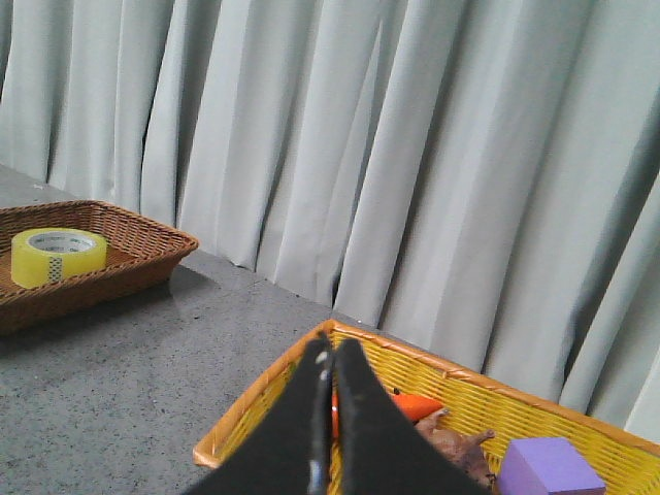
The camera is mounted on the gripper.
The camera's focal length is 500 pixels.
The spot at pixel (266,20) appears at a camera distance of 0.77 m.
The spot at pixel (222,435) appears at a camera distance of 0.40 m.
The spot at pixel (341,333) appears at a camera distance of 0.60 m.
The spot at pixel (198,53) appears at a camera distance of 0.84 m.
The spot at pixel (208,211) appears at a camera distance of 0.88 m.
